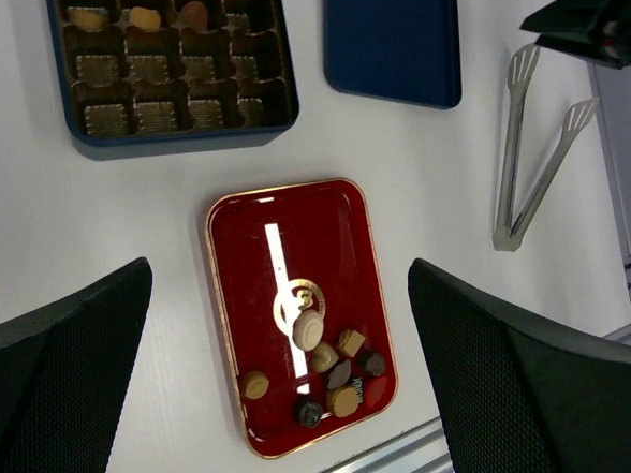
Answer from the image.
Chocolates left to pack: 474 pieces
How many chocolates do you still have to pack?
474 pieces

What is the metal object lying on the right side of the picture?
A pair of tongs

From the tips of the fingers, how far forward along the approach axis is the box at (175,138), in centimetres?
17.1 cm.

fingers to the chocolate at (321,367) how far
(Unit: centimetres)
28.4 cm.

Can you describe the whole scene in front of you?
I'm looking down at a pale tabletop with a red, gold-edged tray in the middle, holding an assortment of chocolate-like pieces towards its lower end. A dark blue box with a divided insert sits at the upper left, with a few pieces in its compartments, and a plain dark blue tray or lid is near the top. A pair of metal tongs lies on the right, and my two dark gripper fingers reach in from the lower sides.

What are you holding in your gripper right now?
Nothing; the gripper is open and empty.

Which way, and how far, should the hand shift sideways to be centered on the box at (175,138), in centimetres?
8.1 cm left.

